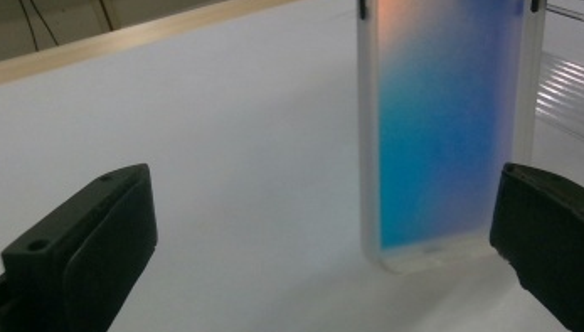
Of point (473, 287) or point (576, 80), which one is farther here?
point (576, 80)

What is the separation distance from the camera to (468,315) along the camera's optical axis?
16.7cm

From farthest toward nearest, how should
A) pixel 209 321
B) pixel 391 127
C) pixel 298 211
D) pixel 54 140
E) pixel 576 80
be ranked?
1. pixel 576 80
2. pixel 54 140
3. pixel 298 211
4. pixel 209 321
5. pixel 391 127

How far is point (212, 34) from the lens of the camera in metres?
0.357

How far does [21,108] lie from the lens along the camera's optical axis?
0.901 feet

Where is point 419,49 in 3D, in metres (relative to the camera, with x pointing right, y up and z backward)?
(0.047, 0.043, -0.133)

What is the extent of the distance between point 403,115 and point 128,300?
15.0cm

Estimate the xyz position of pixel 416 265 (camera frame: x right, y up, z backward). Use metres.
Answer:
(0.061, -0.048, -0.181)

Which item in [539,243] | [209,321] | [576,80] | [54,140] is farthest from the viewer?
[576,80]

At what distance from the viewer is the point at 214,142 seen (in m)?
0.249

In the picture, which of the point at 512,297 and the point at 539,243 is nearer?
the point at 539,243

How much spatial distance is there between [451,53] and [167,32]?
355 mm

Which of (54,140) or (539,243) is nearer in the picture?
(539,243)

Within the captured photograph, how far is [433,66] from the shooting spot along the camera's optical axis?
0.136 m

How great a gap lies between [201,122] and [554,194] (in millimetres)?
226

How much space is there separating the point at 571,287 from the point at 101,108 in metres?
0.293

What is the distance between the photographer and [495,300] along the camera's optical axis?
0.172 meters

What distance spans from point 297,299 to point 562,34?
36.8cm

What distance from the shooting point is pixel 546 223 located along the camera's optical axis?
79 mm

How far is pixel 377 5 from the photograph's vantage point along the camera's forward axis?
124 millimetres

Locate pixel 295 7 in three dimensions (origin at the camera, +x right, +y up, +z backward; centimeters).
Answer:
(0.4, 17.7, -40.0)

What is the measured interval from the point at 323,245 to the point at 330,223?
0.57 inches

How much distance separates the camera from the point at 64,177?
226 mm
